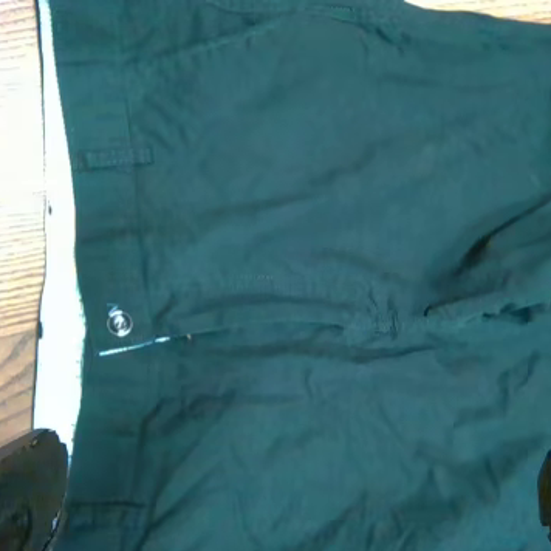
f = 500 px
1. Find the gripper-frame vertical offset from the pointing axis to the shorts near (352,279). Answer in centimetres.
down by 9.4
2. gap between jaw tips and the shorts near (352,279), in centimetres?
28.8
